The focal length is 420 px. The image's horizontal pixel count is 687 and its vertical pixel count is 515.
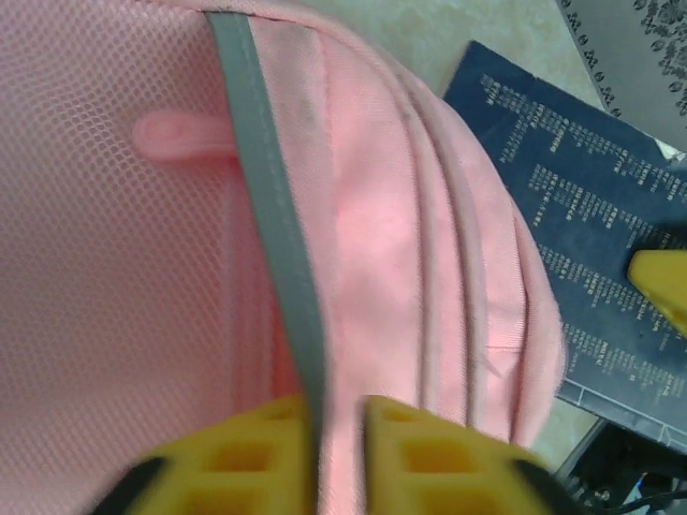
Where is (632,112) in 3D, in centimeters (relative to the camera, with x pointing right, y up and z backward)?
(43.3, 21.8, -61.0)

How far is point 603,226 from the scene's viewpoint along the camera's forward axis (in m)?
0.193

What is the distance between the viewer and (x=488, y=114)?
0.187 metres

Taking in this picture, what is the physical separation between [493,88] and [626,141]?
68mm

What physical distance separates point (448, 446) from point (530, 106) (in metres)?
0.168

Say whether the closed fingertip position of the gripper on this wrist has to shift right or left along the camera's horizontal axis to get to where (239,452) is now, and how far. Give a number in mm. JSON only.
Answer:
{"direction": "left", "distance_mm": 18}

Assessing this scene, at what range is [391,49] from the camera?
0.416 m

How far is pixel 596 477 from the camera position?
1.484ft

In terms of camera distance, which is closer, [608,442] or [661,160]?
[661,160]

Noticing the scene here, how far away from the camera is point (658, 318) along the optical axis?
0.648ft

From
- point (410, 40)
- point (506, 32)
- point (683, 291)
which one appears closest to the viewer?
point (683, 291)

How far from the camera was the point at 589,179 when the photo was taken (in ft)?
0.627

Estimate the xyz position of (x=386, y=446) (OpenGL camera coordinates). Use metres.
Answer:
(0.008, -0.030, -0.068)

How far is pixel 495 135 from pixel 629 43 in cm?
56.9

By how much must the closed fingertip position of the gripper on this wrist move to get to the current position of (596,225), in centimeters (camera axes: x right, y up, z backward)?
(11.8, 5.0, -9.8)

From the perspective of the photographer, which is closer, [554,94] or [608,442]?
[554,94]

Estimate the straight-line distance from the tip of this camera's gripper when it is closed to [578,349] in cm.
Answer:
14.4

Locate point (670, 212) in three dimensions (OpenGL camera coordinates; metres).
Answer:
(0.157, 0.023, -0.196)

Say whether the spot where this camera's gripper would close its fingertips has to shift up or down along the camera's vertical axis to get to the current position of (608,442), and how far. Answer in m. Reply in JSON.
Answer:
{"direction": "down", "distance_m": 0.168}

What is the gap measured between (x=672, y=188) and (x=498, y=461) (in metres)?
0.198

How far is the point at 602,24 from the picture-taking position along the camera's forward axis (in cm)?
59.0

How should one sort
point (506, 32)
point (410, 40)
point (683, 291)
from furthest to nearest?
point (506, 32) > point (410, 40) > point (683, 291)

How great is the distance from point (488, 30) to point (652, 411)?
1.452ft

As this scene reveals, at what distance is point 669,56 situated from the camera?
1.808 ft

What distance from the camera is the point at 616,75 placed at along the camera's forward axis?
0.605 metres

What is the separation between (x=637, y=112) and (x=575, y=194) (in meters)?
0.562
